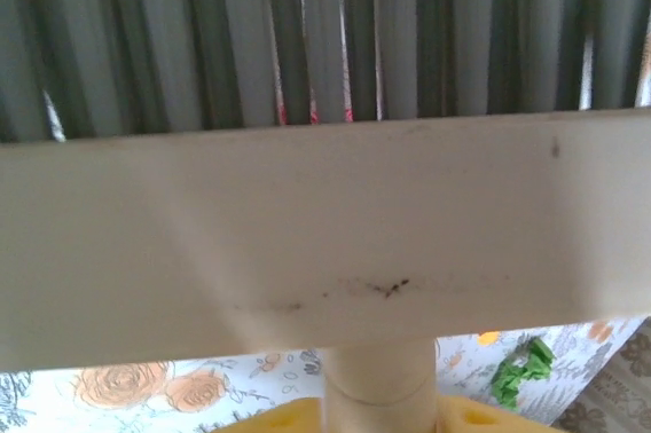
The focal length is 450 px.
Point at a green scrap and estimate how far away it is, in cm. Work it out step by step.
Location: (510, 374)
Edge pixels: (496, 398), (547, 347)
Size in pixels = sqrt((547 - 496)**2 + (398 - 347)**2) = 72 px
Actual size ~ 7.0 cm
Depth = focal length * actual size / size in pixels = 450 * 7.0 / 72 = 43.8 cm
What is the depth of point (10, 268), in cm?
5.6
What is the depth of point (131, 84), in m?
0.060
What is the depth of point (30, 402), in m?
0.186
